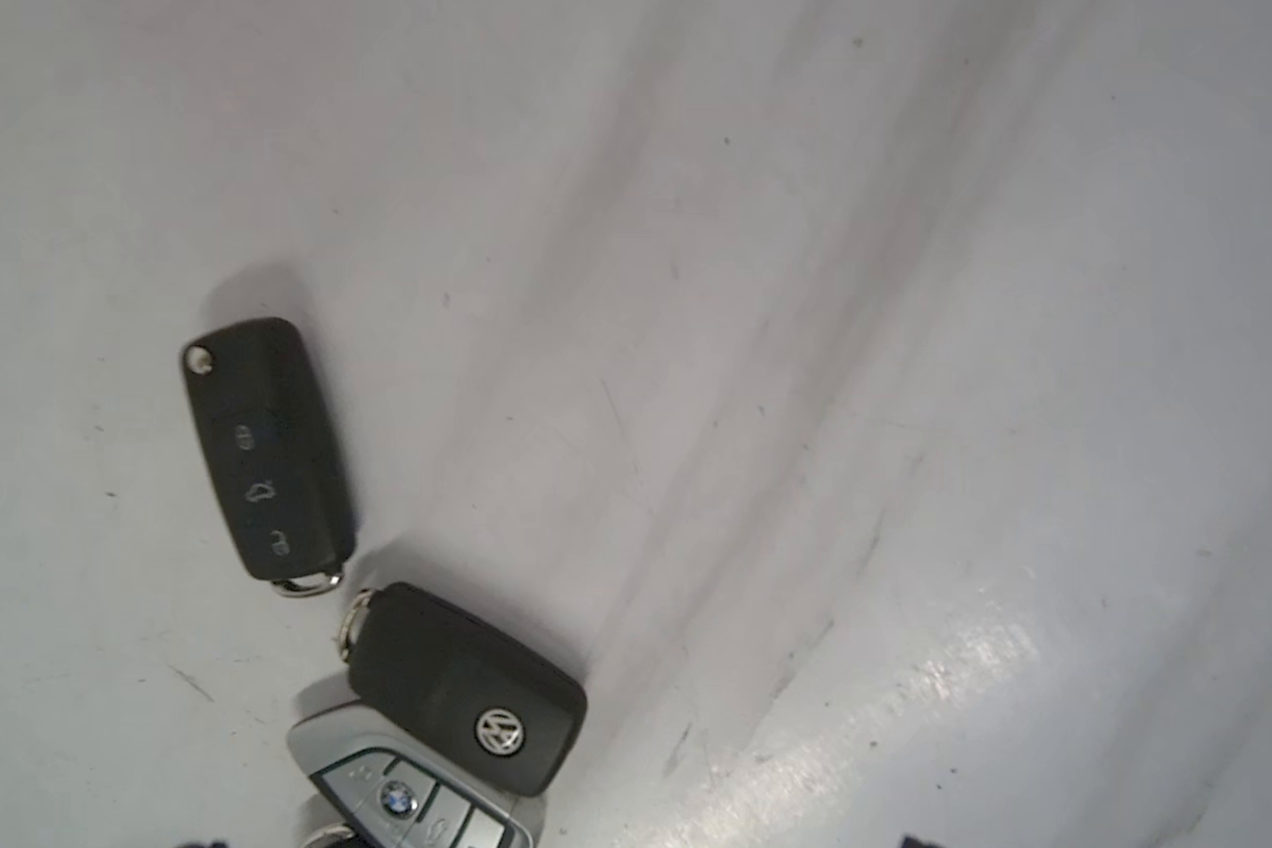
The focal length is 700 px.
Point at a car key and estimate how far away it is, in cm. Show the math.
Pixel: (249, 375)
Endpoints: (211, 478), (336, 441)
Size in pixels = √((336 - 211)² + (478 - 441)²) = 130 px
True size ≈ 3.3 cm
Distance = focal length · true size / size in pixels = 700 · 3.3 / 130 = 17.8 cm
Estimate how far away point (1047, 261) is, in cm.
15.3
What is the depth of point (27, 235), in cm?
19.6
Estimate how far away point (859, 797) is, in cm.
18.2
